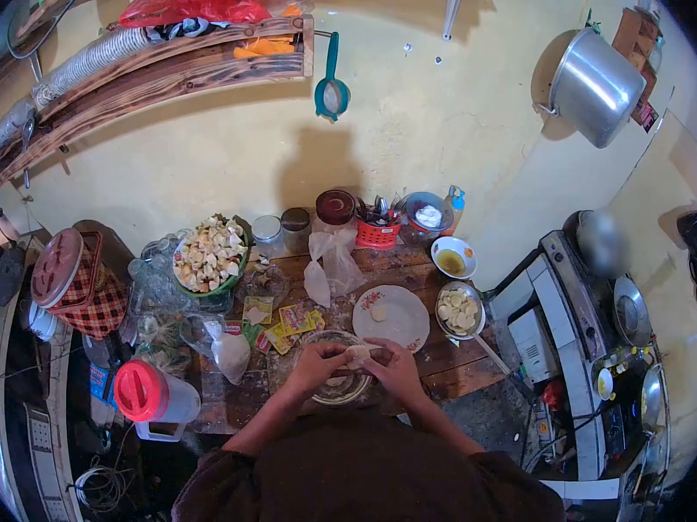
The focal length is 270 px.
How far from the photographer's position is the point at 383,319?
2.377 ft

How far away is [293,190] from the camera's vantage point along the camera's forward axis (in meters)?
0.717

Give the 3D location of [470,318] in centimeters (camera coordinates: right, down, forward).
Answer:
(34.9, 16.5, 70.0)

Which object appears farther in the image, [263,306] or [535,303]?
[535,303]

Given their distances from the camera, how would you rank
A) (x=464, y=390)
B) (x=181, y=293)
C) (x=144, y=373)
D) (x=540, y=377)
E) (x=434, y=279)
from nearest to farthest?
(x=144, y=373)
(x=464, y=390)
(x=181, y=293)
(x=434, y=279)
(x=540, y=377)

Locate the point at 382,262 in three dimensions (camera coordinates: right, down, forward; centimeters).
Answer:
(10.9, 0.5, 85.5)

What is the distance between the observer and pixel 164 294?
67.4 cm

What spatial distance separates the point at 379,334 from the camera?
0.698 m

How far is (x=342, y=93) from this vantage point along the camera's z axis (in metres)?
0.457

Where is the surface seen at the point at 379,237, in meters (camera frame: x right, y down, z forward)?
(0.096, -0.071, 0.831)

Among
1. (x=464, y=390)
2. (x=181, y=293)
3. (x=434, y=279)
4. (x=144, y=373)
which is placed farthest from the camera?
(x=434, y=279)

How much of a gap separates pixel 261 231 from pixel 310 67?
534 millimetres

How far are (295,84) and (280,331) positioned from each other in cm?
60.9

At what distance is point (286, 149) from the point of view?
0.606m

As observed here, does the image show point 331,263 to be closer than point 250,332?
No

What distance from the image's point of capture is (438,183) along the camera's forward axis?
0.794m

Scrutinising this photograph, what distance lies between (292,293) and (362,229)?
0.942 feet

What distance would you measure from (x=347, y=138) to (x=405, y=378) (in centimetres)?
54.0

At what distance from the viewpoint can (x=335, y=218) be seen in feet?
2.198

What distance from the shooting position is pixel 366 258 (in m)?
0.863

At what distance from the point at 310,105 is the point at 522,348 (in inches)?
73.52

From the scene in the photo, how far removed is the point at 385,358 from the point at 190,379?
528 millimetres

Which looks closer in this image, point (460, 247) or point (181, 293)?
point (181, 293)
